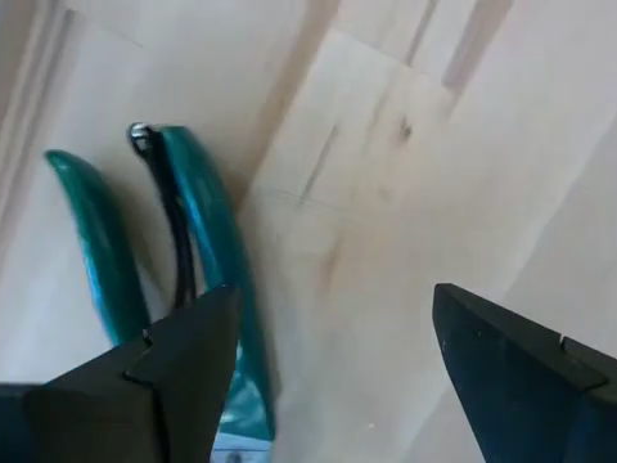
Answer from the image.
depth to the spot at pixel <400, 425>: 14.6 cm.
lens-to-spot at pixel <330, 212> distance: 13.5 cm.
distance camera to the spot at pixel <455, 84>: 12.8 cm.
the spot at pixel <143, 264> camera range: 13.7 cm.
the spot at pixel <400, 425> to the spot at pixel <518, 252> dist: 7.2 cm.
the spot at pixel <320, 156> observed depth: 13.2 cm.
